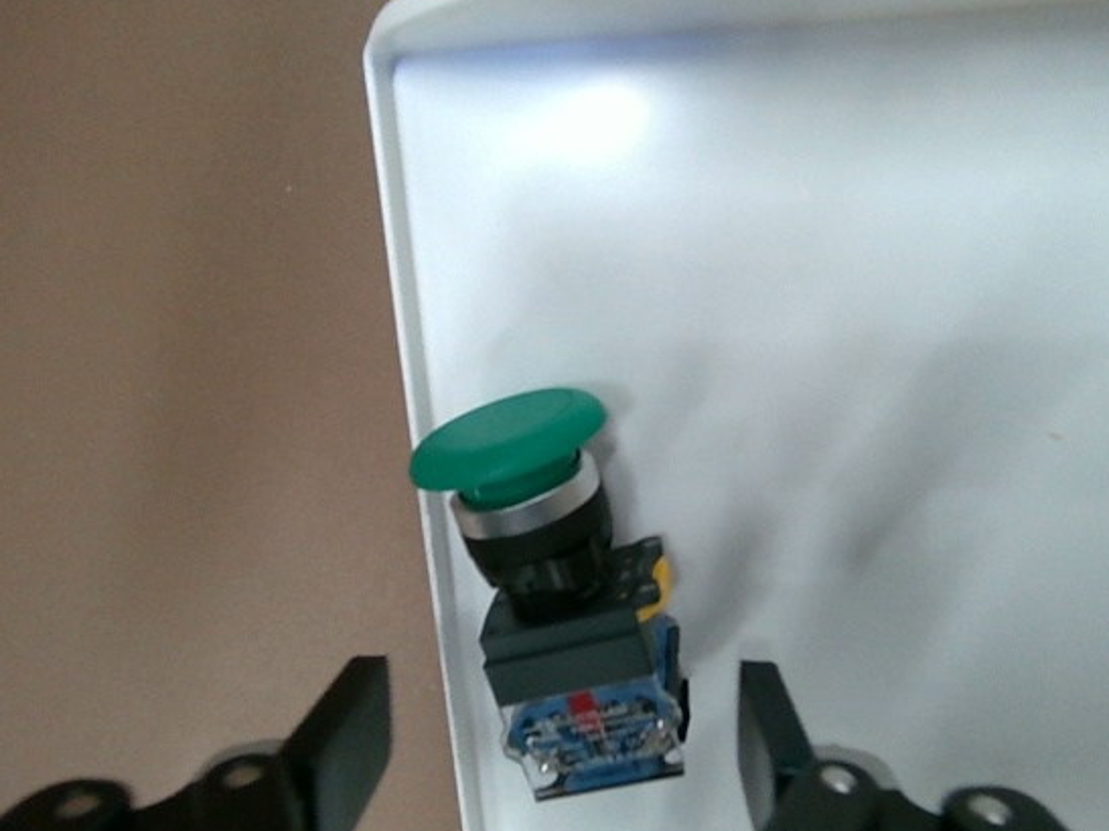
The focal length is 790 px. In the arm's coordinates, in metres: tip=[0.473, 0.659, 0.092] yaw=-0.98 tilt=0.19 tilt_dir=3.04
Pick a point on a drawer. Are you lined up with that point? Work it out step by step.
Drawer: pixel (880, 228)
Where the gripper would land: (571, 691)
Error right in the image ≈ 0.061 m
Error up in the image ≈ 0.094 m
Image right, in the arm's axes = (cos(yaw), sin(yaw)) = (cos(-0.98), sin(-0.98)) = (0.557, -0.830)
Image up, in the arm's axes = (-sin(yaw), cos(yaw)) = (0.830, 0.557)
Move = error right × image right + error up × image up = 0.061 × (0.557, -0.830) + 0.094 × (0.830, 0.557) = (0.112, 0.002) m
Target = tip + move = (0.473, 0.659) + (0.112, 0.002) = (0.585, 0.661) m
Length of the move = √(0.112² + 0.002²) = 0.112 m
Lined up (within 0.02 m)? 0.112 ≥ 0.02, so no
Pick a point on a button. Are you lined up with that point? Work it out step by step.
Button: pixel (576, 609)
Where the gripper would land: (571, 691)
Error right in the image ≈ 0.001 m
Error up in the image ≈ 0.017 m
Image right, in the arm's axes = (cos(yaw), sin(yaw)) = (cos(-0.98), sin(-0.98)) = (0.557, -0.830)
Image up, in the arm's axes = (-sin(yaw), cos(yaw)) = (0.830, 0.557)
Move = error right × image right + error up × image up = 0.001 × (0.557, -0.830) + 0.017 × (0.830, 0.557) = (0.015, 0.009) m
Target = tip + move = (0.473, 0.659) + (0.015, 0.009) = (0.488, 0.668) m
Length of the move = √(0.015² + 0.009²) = 0.017 m
Lined up (within 0.02 m)? 0.017 < 0.02, so yes
